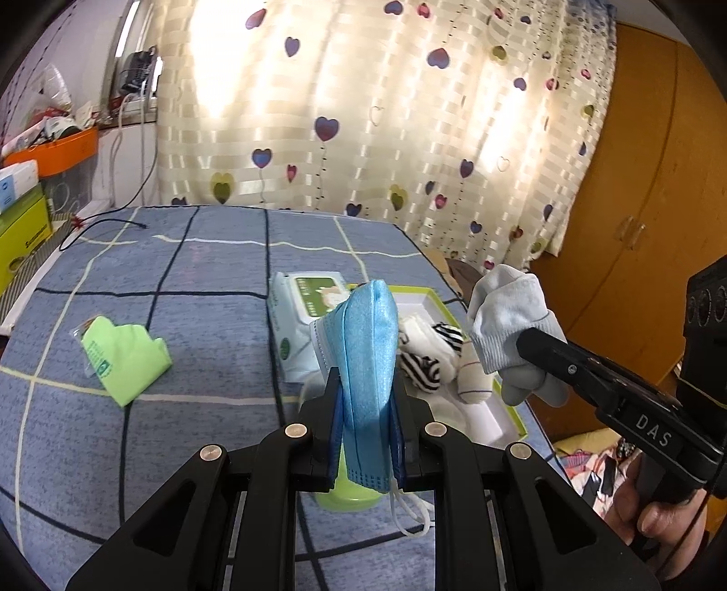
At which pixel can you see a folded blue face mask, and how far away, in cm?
(369, 363), 9.9 cm

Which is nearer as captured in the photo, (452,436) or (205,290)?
(452,436)

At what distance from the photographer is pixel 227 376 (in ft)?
0.871

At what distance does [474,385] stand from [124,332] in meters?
0.415

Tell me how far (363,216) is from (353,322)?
2.302 feet

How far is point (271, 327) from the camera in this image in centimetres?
33.5

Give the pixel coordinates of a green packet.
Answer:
(122, 359)

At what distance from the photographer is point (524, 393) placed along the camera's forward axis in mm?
147

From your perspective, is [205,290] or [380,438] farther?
[205,290]

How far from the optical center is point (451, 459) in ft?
0.210

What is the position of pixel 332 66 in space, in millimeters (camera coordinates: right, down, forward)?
(-67, -559, 474)

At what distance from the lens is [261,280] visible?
1.303 ft

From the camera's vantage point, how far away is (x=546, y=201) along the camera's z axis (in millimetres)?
772

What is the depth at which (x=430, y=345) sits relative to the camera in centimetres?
35.8

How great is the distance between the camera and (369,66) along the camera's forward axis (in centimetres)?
47.0

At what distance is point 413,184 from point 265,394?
66.9 cm

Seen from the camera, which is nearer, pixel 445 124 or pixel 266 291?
pixel 266 291

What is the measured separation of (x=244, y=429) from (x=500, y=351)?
226 mm

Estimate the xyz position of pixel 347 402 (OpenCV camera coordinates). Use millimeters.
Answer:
(-5, 37, 103)
